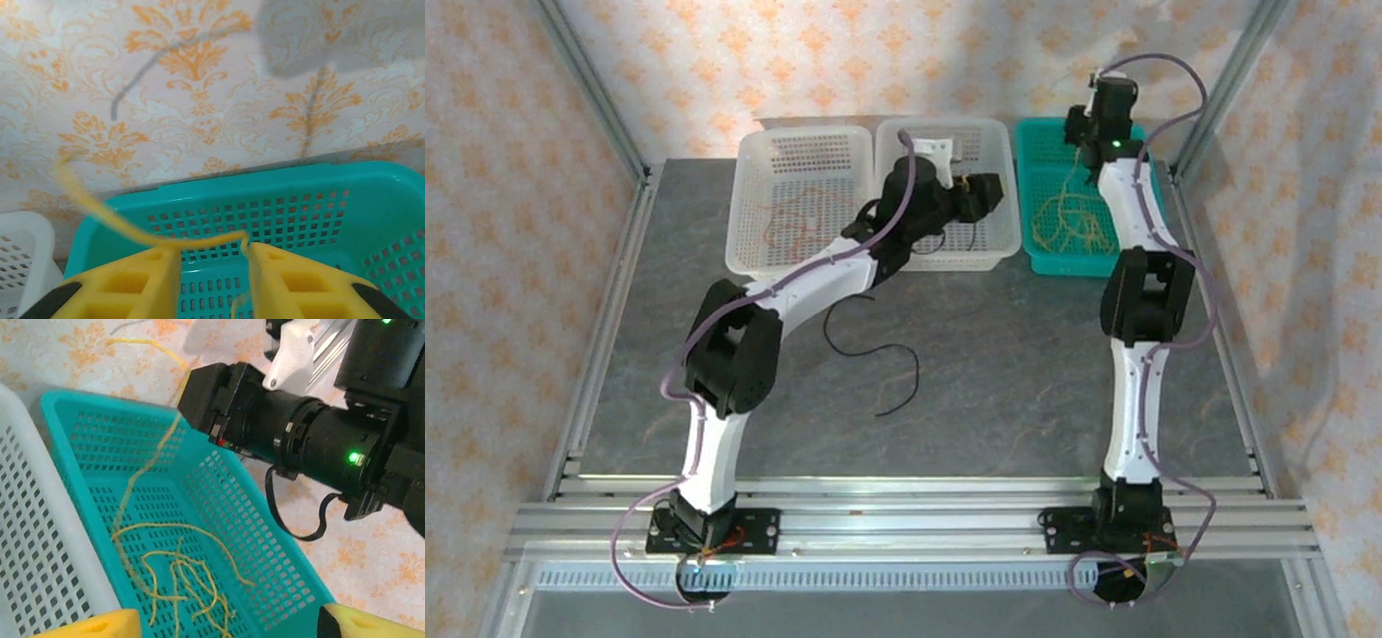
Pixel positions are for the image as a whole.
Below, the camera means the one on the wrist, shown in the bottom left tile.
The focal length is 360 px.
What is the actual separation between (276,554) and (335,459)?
0.825 feet

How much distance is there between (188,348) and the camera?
0.44 meters

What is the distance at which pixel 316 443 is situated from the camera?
0.24 m

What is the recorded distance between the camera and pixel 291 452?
0.25m

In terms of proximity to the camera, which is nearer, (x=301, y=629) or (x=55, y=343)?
(x=55, y=343)

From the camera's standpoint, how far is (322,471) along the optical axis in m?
0.24

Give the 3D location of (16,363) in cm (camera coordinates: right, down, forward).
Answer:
(-18.3, -10.7, 34.3)

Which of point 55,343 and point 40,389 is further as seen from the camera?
point 40,389

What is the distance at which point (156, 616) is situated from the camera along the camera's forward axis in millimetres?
379

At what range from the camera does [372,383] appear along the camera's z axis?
0.704ft

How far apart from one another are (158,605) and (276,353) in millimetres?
284

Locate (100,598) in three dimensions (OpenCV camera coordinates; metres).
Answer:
(-0.078, 0.083, 0.247)

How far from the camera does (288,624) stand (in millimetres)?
427

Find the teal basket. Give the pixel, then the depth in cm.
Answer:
(301,574), 43.1 cm

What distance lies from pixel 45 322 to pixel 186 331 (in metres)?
0.15

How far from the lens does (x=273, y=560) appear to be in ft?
1.49

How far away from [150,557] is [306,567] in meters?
0.19

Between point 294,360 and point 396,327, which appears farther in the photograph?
point 294,360
